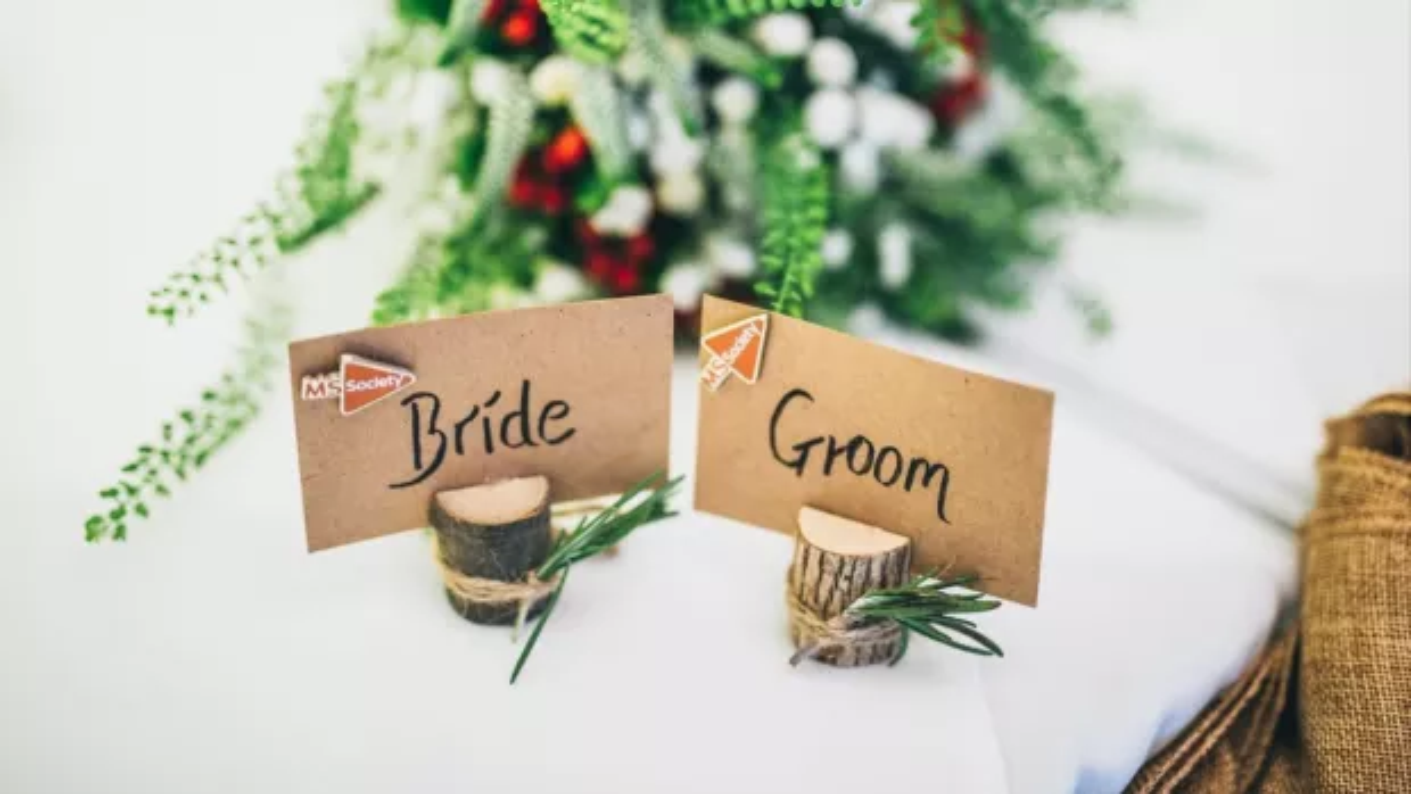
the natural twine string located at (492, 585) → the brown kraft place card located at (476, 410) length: 4.0 cm
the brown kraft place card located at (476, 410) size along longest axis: 8.6 cm
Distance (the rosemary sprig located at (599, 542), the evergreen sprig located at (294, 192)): 14.9 cm
